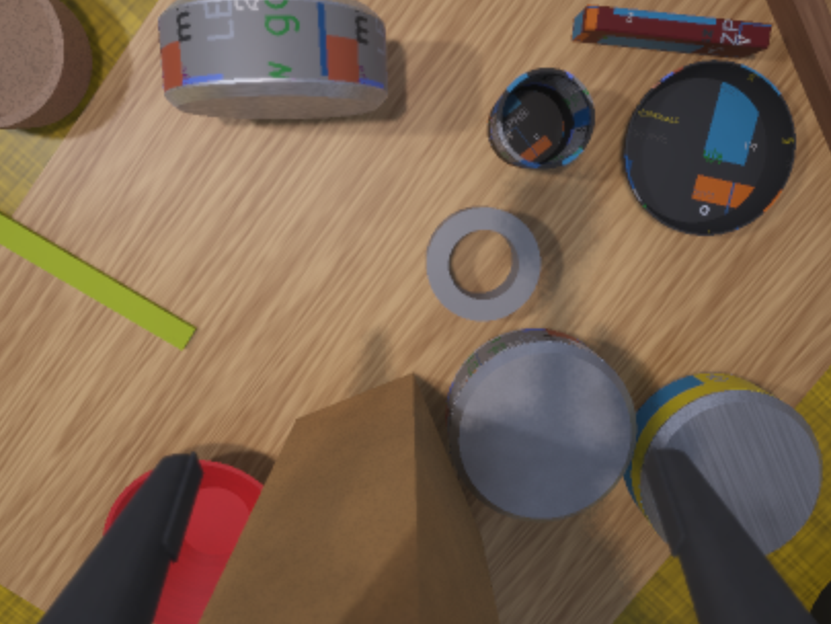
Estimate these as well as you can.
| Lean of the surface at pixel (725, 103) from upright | 90 deg |
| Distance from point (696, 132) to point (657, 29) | 5.4 centimeters |
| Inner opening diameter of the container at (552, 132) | 3.6 centimeters |
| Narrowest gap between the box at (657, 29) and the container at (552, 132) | 2.4 centimeters |
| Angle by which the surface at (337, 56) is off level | 39 deg |
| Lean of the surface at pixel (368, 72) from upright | 30 deg |
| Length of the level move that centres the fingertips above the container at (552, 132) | 9.5 centimeters |
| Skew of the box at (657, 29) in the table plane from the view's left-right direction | 5 deg |
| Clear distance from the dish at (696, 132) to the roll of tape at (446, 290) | 4.9 centimeters |
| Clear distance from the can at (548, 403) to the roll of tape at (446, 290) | 1.1 centimeters |
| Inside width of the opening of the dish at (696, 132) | 7.5 centimeters |
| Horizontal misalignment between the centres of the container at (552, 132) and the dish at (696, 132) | 8.0 centimeters |
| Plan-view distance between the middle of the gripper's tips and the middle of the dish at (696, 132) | 14.8 centimeters |
